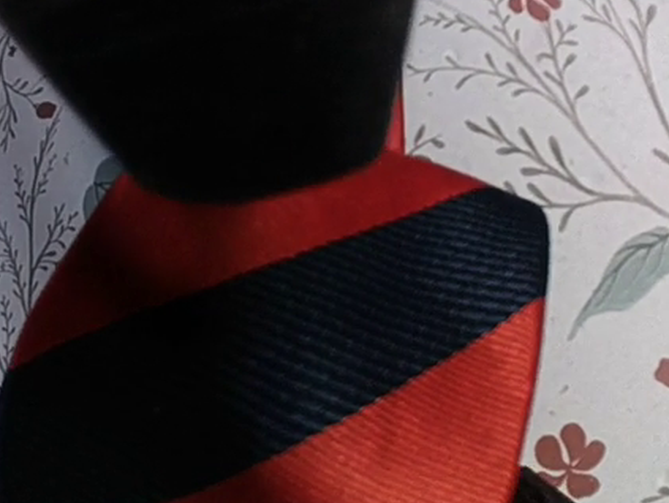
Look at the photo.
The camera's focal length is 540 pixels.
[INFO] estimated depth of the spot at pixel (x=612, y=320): 10.3 cm
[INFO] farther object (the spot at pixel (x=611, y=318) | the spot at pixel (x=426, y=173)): The spot at pixel (x=611, y=318)
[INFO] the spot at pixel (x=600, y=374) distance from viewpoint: 10.2 cm
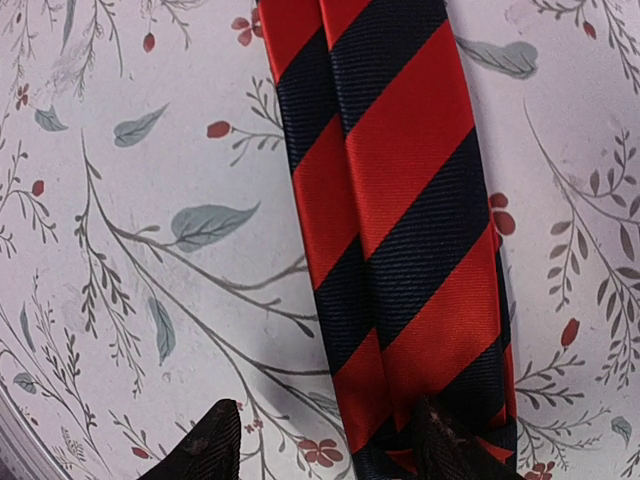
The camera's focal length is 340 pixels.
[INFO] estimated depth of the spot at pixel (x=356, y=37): 7.7 cm
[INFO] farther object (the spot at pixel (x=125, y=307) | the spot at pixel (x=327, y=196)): The spot at pixel (x=125, y=307)
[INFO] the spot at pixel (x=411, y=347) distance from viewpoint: 8.6 cm
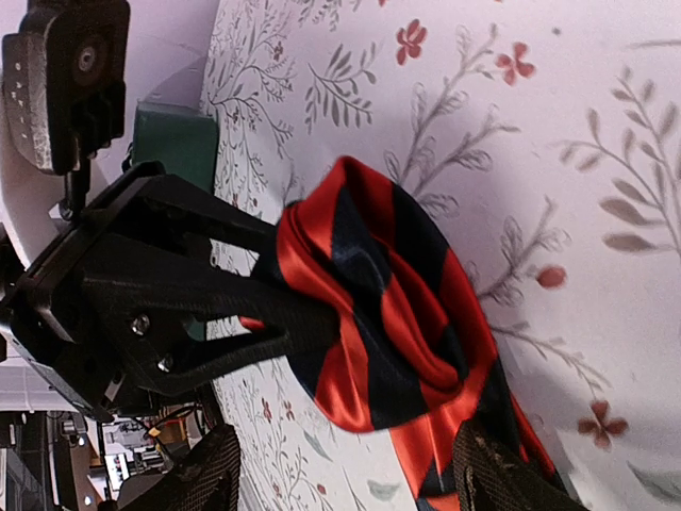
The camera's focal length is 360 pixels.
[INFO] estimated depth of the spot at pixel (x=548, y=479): 7.2 cm
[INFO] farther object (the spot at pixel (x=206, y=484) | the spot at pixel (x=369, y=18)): The spot at pixel (x=369, y=18)
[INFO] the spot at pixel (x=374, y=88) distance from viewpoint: 13.0 cm
